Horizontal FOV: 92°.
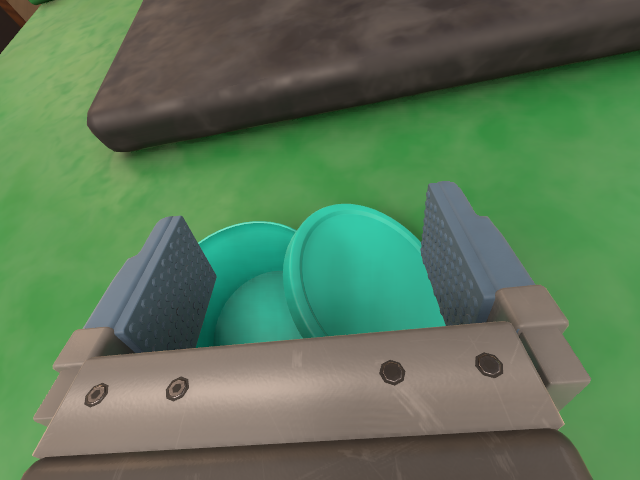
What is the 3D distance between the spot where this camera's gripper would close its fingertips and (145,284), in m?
0.063

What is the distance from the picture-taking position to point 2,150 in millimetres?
380

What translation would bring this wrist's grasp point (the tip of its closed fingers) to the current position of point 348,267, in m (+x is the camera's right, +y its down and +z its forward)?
(0.019, 0.016, 0.030)

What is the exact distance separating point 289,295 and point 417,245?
0.315 feet

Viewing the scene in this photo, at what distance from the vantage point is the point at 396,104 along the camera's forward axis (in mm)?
284

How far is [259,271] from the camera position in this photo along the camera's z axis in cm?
22.0

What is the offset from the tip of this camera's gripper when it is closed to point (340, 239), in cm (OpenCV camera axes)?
(1.6, 0.2, 3.8)

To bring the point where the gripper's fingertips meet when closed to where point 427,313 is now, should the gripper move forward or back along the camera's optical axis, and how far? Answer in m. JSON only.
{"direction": "forward", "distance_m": 0.038}

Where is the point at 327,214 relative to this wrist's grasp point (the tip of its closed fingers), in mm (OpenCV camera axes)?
(9, -12, 41)

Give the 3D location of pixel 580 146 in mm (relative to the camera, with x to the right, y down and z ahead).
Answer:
(189, -68, 225)

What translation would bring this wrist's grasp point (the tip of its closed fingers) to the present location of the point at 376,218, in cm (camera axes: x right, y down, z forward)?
(4.0, -1.1, 6.1)

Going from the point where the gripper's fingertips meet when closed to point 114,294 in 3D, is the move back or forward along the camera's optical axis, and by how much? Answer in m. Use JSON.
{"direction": "back", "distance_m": 0.037}

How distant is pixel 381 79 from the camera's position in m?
0.258

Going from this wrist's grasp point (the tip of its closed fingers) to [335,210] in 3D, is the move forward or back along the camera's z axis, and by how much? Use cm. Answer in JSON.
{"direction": "forward", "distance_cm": 4.5}

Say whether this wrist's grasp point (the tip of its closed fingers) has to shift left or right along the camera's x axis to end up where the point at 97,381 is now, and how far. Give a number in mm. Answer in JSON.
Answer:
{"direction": "left", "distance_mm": 43}

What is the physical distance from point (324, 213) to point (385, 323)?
6.6 centimetres

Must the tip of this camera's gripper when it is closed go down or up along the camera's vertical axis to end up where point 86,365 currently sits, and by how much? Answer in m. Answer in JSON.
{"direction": "down", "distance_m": 0.030}

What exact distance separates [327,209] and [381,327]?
6.9 cm

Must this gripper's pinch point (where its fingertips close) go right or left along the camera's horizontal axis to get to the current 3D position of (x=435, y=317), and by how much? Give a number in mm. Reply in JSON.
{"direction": "right", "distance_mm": 68}

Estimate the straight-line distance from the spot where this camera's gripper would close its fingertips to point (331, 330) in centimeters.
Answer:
4.3
